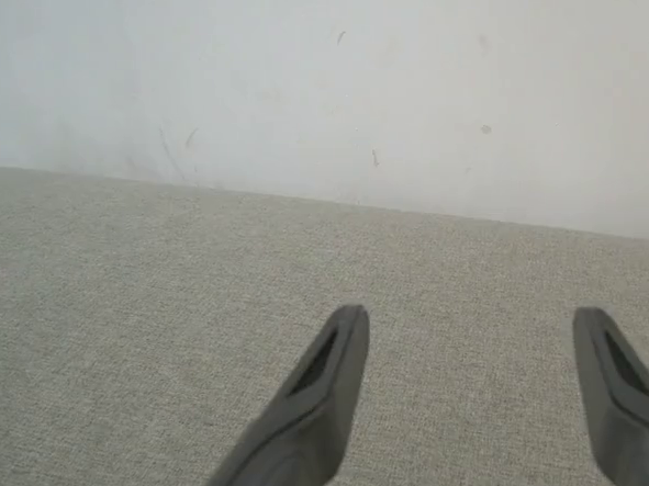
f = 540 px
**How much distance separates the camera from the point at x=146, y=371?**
Around 12.9 inches.

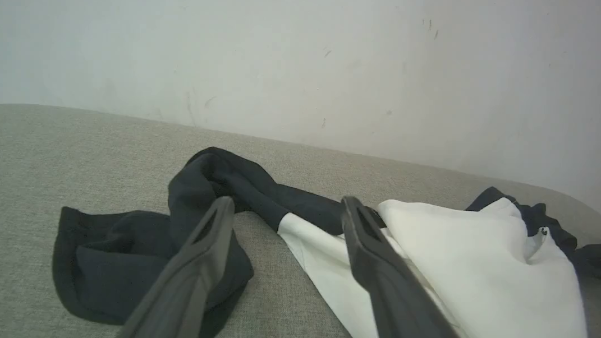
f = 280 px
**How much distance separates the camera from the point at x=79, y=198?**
Around 8.7 inches.

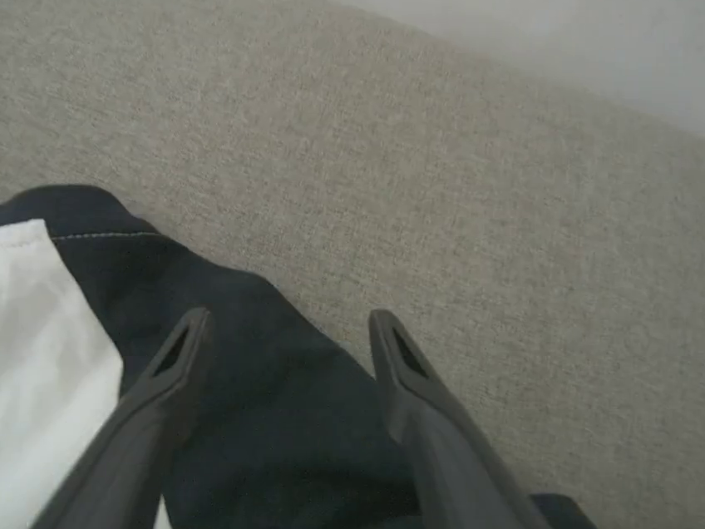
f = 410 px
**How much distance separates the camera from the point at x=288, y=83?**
Around 8.7 inches.

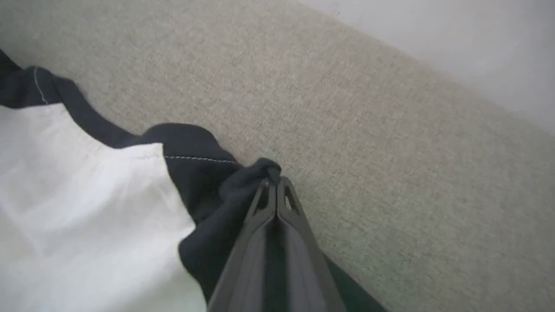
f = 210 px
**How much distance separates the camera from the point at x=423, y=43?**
Around 10.7 inches.

